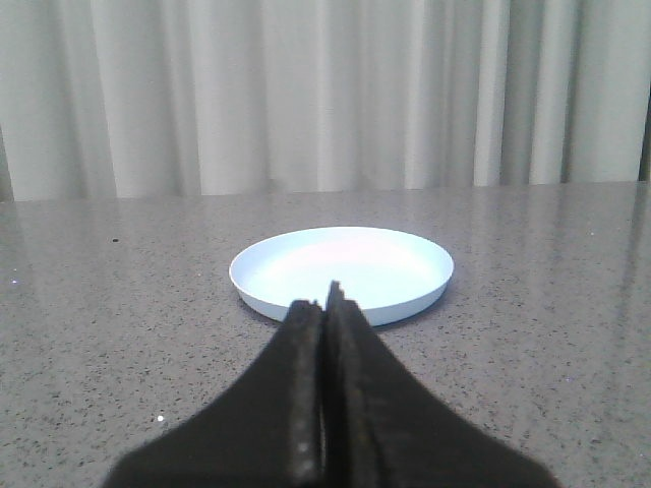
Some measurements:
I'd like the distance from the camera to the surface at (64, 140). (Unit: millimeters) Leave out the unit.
764
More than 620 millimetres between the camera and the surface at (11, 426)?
no
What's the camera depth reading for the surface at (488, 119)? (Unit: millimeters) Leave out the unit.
729
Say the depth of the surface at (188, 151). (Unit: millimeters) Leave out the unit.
766
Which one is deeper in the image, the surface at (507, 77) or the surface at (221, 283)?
surface at (507, 77)
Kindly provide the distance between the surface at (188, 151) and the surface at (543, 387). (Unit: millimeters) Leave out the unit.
622
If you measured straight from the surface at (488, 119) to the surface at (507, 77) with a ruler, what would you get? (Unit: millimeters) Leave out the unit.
65
